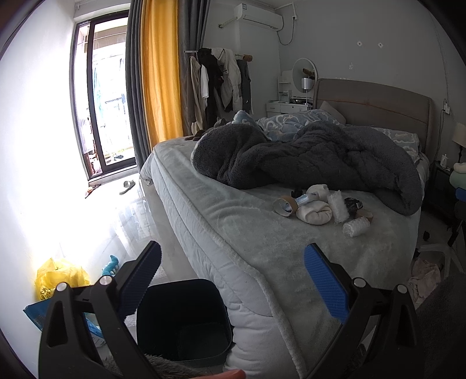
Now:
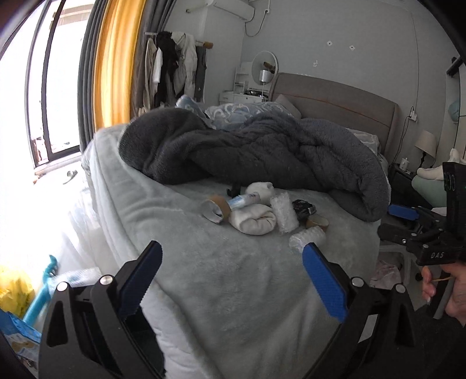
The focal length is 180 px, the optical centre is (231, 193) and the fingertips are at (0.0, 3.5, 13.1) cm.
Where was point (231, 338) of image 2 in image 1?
[302, 297]
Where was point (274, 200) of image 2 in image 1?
[330, 197]
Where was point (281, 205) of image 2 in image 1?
[335, 200]
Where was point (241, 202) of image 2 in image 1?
[306, 199]
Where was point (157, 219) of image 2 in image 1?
[238, 215]
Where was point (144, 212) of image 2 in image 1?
[226, 210]
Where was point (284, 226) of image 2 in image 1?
[338, 217]
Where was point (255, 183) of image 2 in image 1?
[314, 185]
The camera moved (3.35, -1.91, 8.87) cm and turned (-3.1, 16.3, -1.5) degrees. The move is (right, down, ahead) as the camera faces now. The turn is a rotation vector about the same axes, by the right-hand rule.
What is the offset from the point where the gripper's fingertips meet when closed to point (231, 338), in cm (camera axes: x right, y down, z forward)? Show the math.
Same point in image 1: (302, 297)
Lens distortion: too large to triangulate
Depth ≈ 14.9 cm
Right of the camera ≈ 0.0 cm
Down from the camera ≈ 15.8 cm
From the fingertips = (right, down, depth) - fingertips = (0.0, 15.8, 14.9) - (0.0, 3.5, 13.1) = (0.0, 12.3, 1.8) cm
If I closed now, would that point be between the fingertips? no
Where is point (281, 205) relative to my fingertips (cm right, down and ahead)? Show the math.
Same point in image 1: (335, 200)
Lens distortion: too large to triangulate
Depth ≈ 29.0 cm
Right of the camera ≈ 8.3 cm
Down from the camera ≈ 2.0 cm
From the fingertips = (right, down, depth) - fingertips = (8.3, 2.0, 29.0) - (0.0, 3.5, 13.1) = (8.3, -1.5, 15.9) cm
If I closed now, would that point be between the fingertips? no
